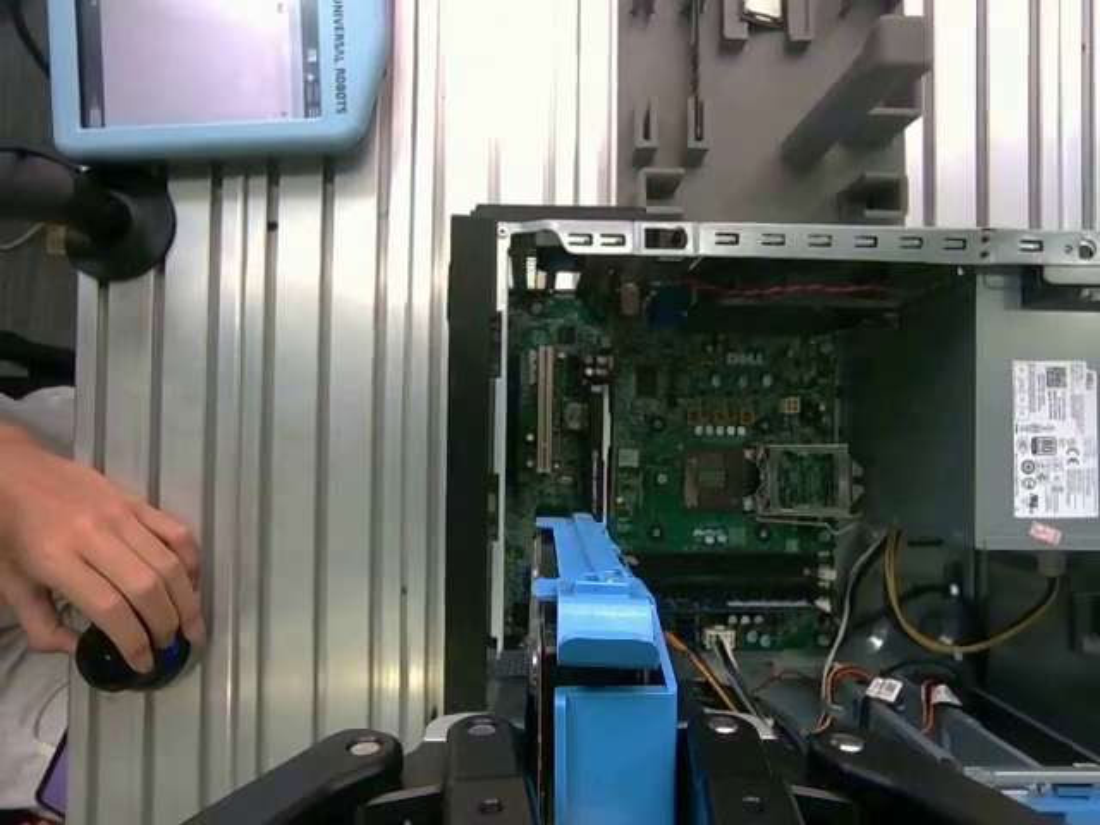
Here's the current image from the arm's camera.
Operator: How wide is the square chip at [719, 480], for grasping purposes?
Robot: 5.0 centimetres
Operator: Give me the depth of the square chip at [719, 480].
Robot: 46.9 centimetres
